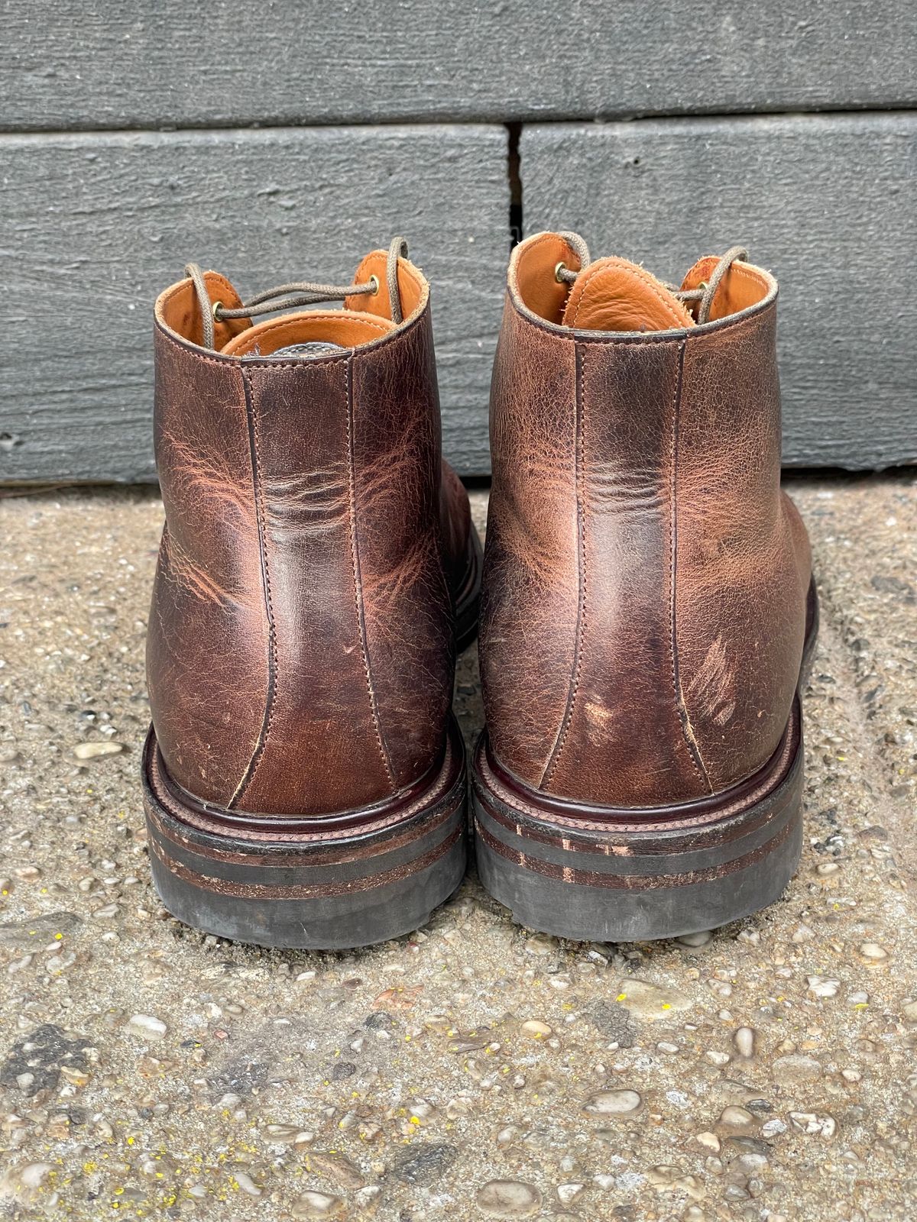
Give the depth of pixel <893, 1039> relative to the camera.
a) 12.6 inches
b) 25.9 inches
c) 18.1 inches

c

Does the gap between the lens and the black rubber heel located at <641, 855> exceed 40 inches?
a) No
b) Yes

a

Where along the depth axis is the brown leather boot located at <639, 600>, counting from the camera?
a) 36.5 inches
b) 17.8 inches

b

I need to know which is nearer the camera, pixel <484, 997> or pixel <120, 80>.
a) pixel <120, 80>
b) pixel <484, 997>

b

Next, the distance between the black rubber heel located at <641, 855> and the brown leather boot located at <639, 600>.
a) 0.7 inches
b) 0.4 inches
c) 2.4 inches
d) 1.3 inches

c

